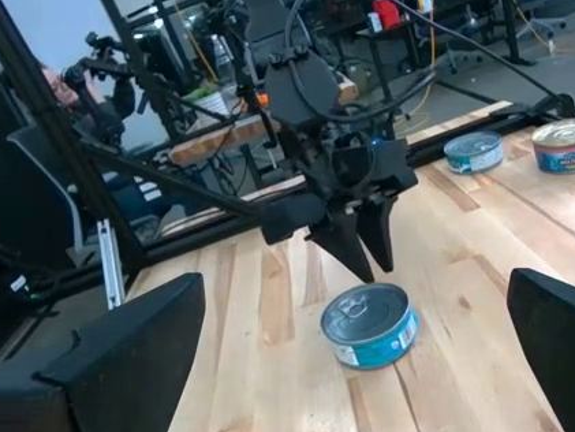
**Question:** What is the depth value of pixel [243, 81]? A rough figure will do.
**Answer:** 1.9m.

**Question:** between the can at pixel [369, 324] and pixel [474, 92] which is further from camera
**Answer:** Pixel [474, 92].

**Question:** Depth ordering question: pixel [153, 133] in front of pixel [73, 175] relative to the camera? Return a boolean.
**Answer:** False

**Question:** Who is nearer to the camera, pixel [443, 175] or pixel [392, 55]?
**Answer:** Pixel [443, 175].

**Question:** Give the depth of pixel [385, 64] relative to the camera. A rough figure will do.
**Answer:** 4.8m.

